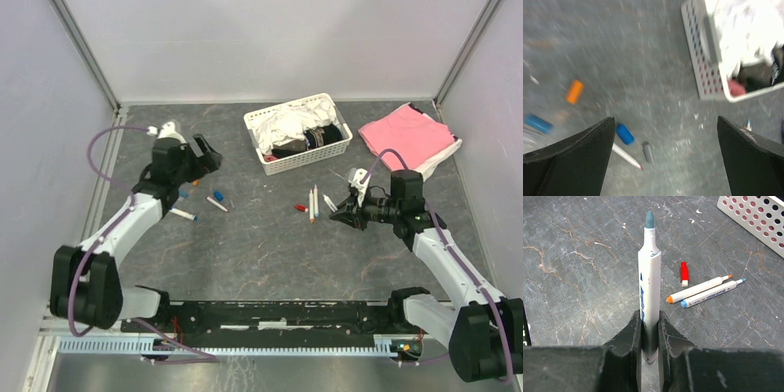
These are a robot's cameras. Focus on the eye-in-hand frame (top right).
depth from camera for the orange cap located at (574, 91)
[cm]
Roughly 24.5 cm from the viewpoint.
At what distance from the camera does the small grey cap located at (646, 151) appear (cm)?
About 29.1 cm from the camera.
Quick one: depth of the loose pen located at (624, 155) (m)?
It's about 0.266 m away.
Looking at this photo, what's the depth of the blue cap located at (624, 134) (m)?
The blue cap located at (624, 134) sits about 0.265 m away.
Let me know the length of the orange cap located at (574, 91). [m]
I'd guess 0.032 m.
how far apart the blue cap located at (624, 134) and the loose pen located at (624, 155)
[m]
Roughly 0.031 m.
